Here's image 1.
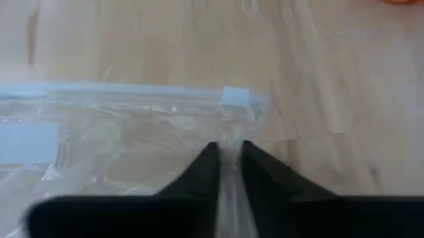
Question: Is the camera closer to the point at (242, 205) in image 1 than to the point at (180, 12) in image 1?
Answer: yes

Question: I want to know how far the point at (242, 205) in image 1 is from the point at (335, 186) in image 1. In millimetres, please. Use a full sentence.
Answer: The point at (242, 205) in image 1 and the point at (335, 186) in image 1 are 40 mm apart.

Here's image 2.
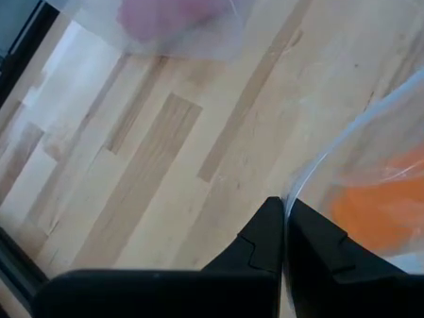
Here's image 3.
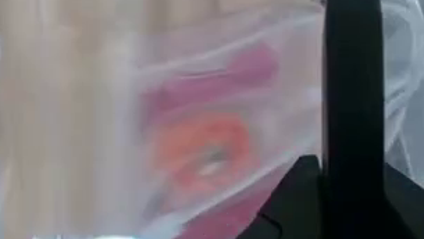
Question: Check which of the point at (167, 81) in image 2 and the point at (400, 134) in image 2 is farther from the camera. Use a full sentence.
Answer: Of the point at (167, 81) in image 2 and the point at (400, 134) in image 2, the more remote from the camera is the point at (167, 81) in image 2.

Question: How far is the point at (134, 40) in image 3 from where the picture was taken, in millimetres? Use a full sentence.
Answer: The image puts the point at (134, 40) in image 3 at a depth of 367 mm.

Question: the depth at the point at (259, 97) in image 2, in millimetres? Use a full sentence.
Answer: As far as I can tell, the point at (259, 97) in image 2 is 283 mm from the camera.

